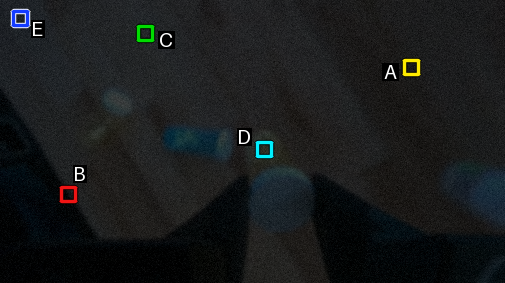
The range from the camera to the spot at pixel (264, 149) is 156 mm.
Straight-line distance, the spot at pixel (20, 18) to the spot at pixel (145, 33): 151 mm.
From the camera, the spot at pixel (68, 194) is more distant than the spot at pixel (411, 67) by 79 mm.
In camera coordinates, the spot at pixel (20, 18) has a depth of 277 mm.
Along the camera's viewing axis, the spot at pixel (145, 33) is 254 mm out.
